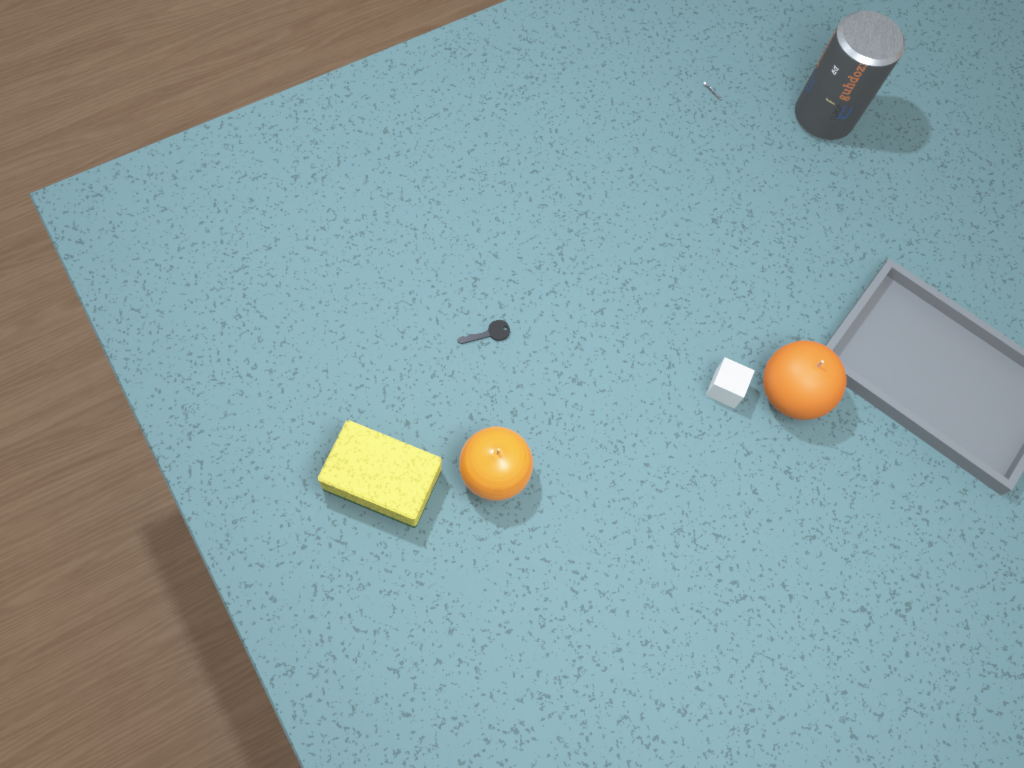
Along the camera's viewing axis, the sponge seen at <380, 473> is 77.7 centimetres out.
The depth of the key seen at <491, 332> is 86.7 centimetres.
The cube seen at <730, 383> has a depth from the camera of 83.7 centimetres.
